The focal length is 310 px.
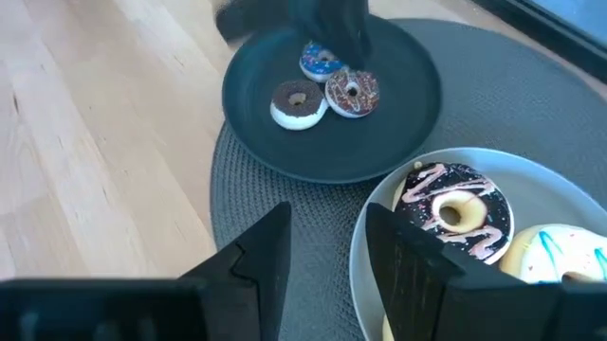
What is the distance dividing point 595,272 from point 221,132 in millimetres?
298

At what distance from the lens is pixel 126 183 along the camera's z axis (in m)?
0.275

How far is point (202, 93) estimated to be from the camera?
1.036 feet

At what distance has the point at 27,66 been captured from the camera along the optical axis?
345mm

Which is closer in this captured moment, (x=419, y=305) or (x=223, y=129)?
(x=419, y=305)

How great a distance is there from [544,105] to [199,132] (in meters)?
0.331

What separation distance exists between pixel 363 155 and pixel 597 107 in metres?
0.230

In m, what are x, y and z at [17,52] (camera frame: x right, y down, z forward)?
(-0.333, -0.139, 0.356)

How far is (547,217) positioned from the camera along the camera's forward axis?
234 millimetres

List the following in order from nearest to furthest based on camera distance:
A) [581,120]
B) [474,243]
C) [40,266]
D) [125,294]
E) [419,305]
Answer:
[125,294]
[419,305]
[474,243]
[40,266]
[581,120]

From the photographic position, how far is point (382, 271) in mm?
89

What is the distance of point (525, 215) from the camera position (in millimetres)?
237

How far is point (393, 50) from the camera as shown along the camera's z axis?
1.000 ft

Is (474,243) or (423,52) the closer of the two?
(474,243)

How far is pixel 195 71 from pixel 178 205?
15.3 centimetres

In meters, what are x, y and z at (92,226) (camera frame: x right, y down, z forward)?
(-0.179, 0.047, 0.259)

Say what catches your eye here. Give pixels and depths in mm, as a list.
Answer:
- chocolate donut [455,214]: 229 mm
- small dark plate [313,153]: 266 mm
- cream donut [560,256]: 196 mm
- white plate [361,269]: 214 mm

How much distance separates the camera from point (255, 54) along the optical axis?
30.5cm
